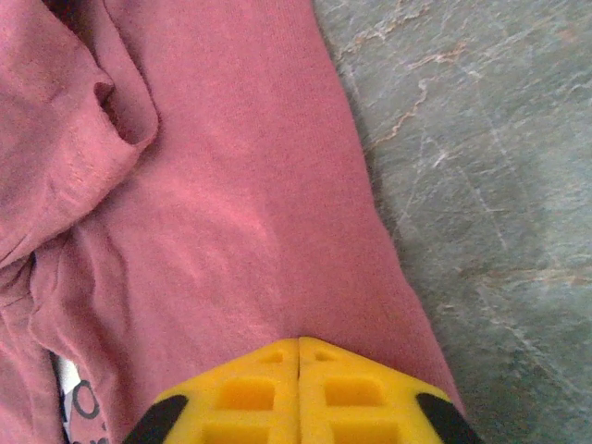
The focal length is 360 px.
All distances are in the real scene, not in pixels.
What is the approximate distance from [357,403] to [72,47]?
0.14 m

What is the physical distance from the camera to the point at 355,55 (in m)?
0.09

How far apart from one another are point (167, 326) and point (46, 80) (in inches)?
3.89

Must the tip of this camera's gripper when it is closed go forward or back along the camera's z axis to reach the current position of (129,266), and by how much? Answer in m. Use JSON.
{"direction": "forward", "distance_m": 0.032}

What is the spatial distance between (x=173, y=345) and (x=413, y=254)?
0.265 ft

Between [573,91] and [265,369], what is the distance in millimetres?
83

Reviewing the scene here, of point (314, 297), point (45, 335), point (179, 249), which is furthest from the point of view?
point (45, 335)

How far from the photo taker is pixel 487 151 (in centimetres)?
7.7

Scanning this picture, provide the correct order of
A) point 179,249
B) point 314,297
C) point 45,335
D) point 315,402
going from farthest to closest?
point 45,335 > point 179,249 > point 314,297 > point 315,402

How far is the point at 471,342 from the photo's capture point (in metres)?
0.08

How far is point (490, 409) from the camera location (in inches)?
3.08

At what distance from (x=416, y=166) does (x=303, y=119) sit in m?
0.03

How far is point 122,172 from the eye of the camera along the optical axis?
0.395 feet

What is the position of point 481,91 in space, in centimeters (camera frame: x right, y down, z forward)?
(3.9, -2.7, 7.7)

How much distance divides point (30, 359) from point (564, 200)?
0.622ft

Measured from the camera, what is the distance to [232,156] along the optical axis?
4.05 inches

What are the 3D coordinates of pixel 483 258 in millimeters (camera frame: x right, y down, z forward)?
(40, 9, 78)

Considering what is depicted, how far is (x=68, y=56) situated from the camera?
0.13 meters

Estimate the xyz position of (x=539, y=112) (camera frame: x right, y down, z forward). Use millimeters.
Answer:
(49, -22, 73)

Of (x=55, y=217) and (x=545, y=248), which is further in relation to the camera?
(x=55, y=217)

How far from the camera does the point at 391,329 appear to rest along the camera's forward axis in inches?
3.27

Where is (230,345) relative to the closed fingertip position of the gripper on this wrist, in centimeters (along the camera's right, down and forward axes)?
(-2.0, 0.1, 1.1)

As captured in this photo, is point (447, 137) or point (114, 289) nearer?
point (447, 137)

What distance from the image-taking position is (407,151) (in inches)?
3.29

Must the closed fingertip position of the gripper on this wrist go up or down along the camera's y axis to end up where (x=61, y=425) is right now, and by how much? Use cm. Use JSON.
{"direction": "down", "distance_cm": 4.9}

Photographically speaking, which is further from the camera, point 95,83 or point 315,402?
point 95,83

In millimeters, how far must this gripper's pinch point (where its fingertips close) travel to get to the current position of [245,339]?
18
